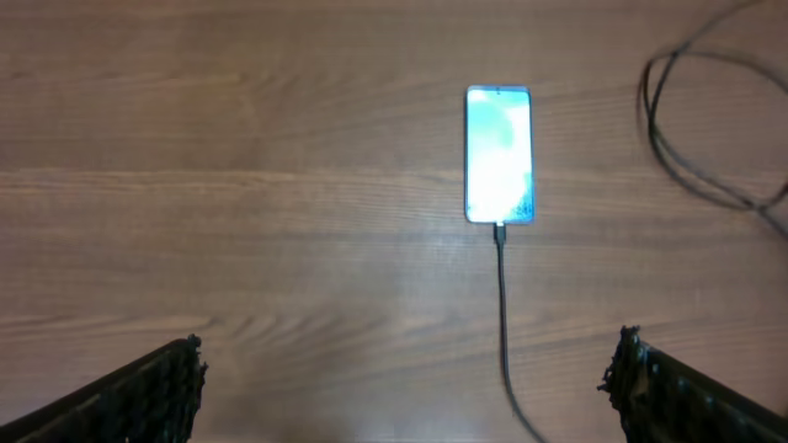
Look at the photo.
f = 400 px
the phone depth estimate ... 18 inches
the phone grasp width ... 3 inches
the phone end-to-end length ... 6 inches
